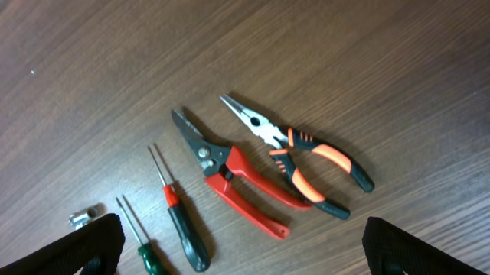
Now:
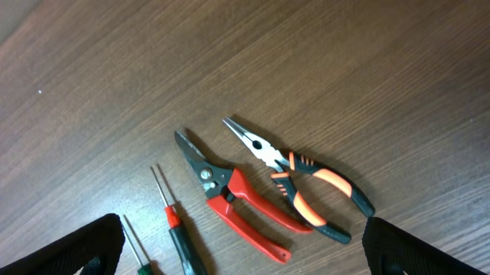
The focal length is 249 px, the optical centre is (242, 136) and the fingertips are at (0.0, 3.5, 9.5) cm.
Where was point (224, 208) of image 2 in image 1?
[223, 187]
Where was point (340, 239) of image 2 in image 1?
[339, 215]
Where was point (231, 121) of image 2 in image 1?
[229, 98]
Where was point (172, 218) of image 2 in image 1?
[171, 198]
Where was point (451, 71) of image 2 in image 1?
[455, 42]
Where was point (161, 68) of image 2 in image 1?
[156, 45]
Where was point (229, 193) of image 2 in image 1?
[227, 171]
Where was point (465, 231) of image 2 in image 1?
[464, 204]
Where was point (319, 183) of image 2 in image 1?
[318, 159]
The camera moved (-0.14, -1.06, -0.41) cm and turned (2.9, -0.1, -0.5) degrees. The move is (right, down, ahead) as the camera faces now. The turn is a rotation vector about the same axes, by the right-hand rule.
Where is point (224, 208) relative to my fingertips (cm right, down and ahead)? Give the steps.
Match in image 1: (223, 187)
Lens distortion: small
Corrected for the turn = (223, 187) rotated by (-2.9, 0.1, 0.5) degrees = (223, 200)
Parallax in y = 200 - 208 = -8 px, too small to triangulate
Depth ≈ 25.1 cm
Right of the camera = (x - centre x) × depth / focal length = (224 - 242) × 25.1 / 249 = -1.8 cm
Down from the camera = (y - centre y) × depth / focal length = (208 - 136) × 25.1 / 249 = 7.3 cm
Offset = (right, down, depth) - fingertips = (-1.8, 7.3, 25.1) - (0.0, 3.5, 9.5) = (-1.8, 3.8, 15.6) cm
If I closed now, would that point be between the fingertips? no
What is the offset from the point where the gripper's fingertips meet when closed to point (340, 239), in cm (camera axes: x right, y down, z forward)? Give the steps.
Match in image 1: (339, 215)
Lens distortion: small
Corrected for the turn = (339, 215) rotated by (-2.9, 0.1, 0.5) degrees = (340, 230)
Parallax in y = 230 - 239 = -9 px, too small to triangulate
Depth ≈ 22.3 cm
Right of the camera = (x - centre x) × depth / focal length = (340 - 242) × 22.3 / 249 = 8.8 cm
Down from the camera = (y - centre y) × depth / focal length = (239 - 136) × 22.3 / 249 = 9.2 cm
Offset = (right, down, depth) - fingertips = (8.8, 9.2, 22.3) - (0.0, 3.5, 9.5) = (8.8, 5.7, 12.8) cm
If I closed now, would that point be between the fingertips? no
